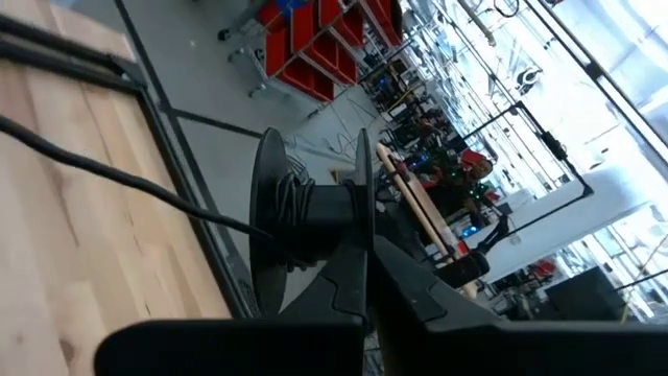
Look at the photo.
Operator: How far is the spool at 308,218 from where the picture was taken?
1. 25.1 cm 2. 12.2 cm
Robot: 2
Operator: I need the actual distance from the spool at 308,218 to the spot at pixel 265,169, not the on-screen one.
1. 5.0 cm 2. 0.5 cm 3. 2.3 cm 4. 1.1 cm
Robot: 3
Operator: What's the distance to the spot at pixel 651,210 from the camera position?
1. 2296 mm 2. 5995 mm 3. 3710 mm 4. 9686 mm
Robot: 3
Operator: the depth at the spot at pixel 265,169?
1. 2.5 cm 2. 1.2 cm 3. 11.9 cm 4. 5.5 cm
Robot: 3
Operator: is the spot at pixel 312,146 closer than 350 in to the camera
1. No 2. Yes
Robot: 2
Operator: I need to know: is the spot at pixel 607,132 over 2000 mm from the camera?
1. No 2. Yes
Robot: 2
